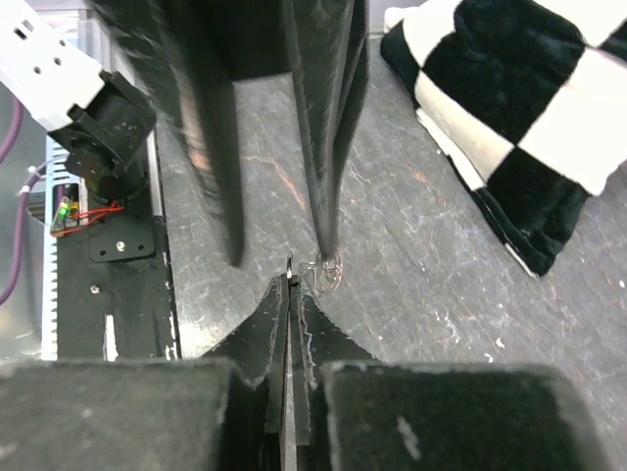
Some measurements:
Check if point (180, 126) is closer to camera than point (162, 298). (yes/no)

Yes

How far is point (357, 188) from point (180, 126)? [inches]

17.1

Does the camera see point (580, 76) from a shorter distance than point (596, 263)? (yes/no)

Yes

